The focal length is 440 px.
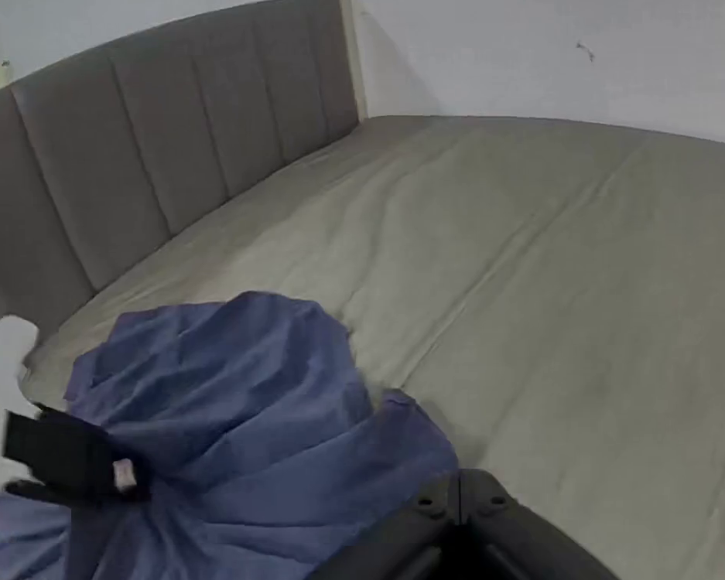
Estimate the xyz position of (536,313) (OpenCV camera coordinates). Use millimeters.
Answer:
(163, 22, 391)

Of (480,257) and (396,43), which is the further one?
(396,43)

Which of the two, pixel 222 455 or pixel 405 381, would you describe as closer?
pixel 222 455

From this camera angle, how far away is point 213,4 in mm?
1241

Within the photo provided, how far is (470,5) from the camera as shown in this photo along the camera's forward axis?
2.781 feet

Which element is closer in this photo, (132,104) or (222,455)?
(222,455)

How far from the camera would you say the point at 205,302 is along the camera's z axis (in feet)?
1.752

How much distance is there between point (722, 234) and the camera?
422mm

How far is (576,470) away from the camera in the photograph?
25.8cm

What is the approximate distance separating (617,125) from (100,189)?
1012mm

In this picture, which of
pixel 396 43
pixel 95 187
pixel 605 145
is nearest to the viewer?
pixel 95 187

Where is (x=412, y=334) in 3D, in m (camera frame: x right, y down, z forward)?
(0.046, 0.042, 0.408)

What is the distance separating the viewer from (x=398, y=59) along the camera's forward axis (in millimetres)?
1029

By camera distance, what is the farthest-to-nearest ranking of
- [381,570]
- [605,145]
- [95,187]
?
1. [605,145]
2. [95,187]
3. [381,570]

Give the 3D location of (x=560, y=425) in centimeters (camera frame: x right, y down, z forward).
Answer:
(14.3, 10.1, 29.0)

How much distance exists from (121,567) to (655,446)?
16.23 inches

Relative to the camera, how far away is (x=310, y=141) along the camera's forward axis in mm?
989

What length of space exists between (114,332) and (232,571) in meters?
0.368

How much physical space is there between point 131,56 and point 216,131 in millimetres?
221

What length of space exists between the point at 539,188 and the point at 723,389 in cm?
41.5

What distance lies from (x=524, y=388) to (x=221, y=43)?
79.8 cm

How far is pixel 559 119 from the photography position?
0.882 meters

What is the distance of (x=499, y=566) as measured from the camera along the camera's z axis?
0.067 m
